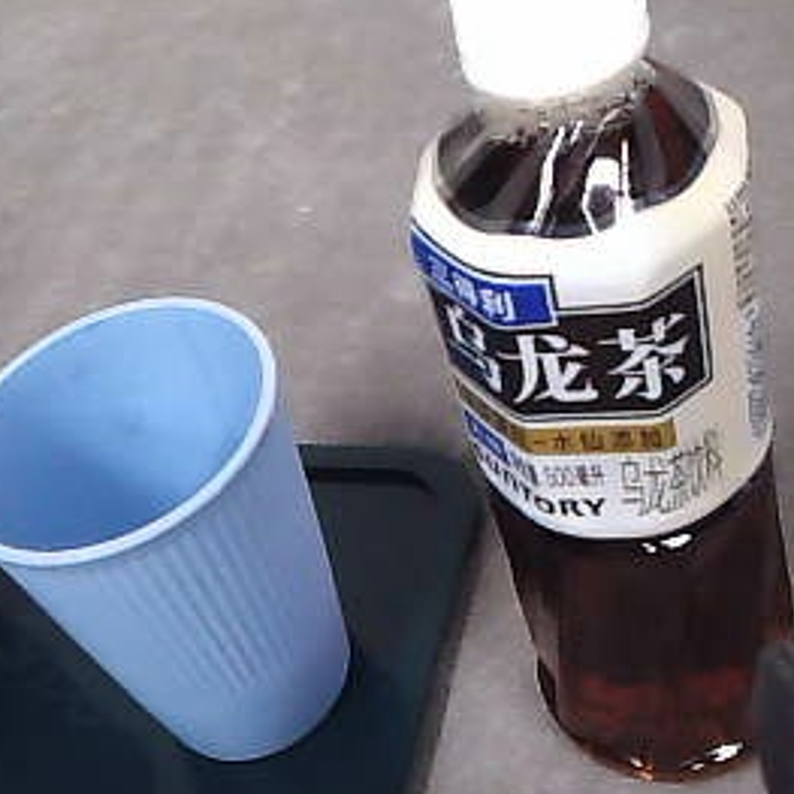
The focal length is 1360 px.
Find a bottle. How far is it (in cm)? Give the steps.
Position in the image: (584, 261)
Endpoints: (450, 361), (759, 331)
Size in pixels = √((759 - 450)² + (361 - 331)²) = 310 px
True size ≈ 5.5 cm
Distance = focal length × true size / size in pixels = 1360 × 5.5 / 310 = 24.1 cm
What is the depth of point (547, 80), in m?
0.216
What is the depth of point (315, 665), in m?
0.352
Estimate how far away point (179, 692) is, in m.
0.335
